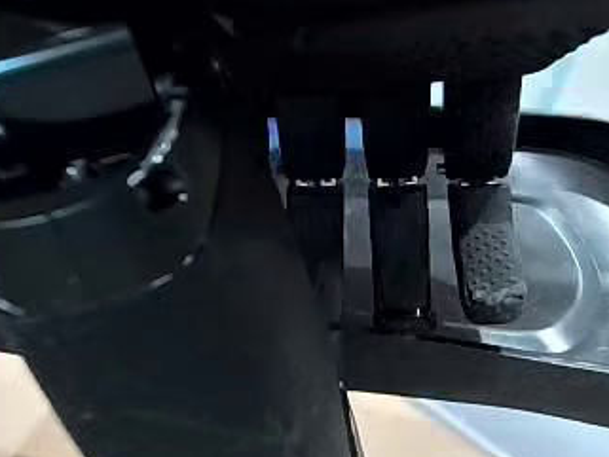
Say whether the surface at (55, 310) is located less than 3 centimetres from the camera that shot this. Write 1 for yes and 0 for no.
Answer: 0
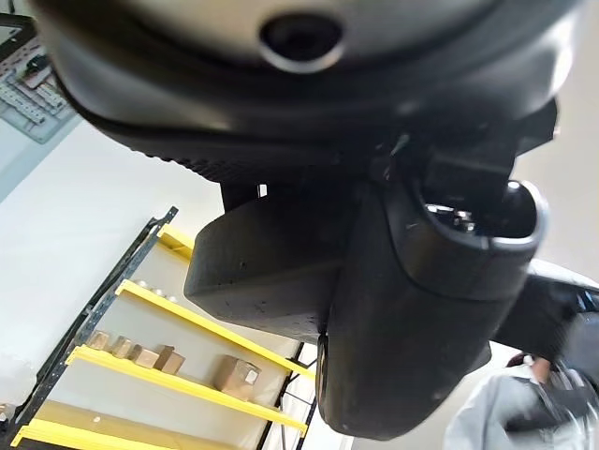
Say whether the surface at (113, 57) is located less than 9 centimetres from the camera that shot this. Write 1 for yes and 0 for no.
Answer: 1
